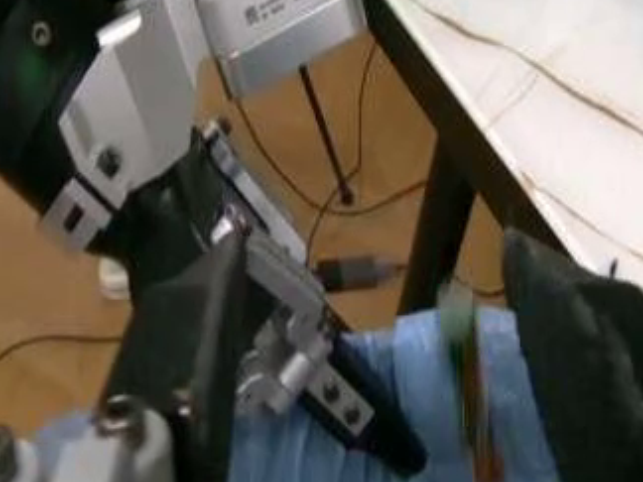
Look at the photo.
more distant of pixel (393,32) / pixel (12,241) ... Pixel (12,241).
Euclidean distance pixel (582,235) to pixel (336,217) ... 1.24 m.
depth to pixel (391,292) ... 1.38 m.
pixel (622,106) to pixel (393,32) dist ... 0.16 m.
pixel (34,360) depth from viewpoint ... 1.27 m.
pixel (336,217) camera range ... 1.53 m.
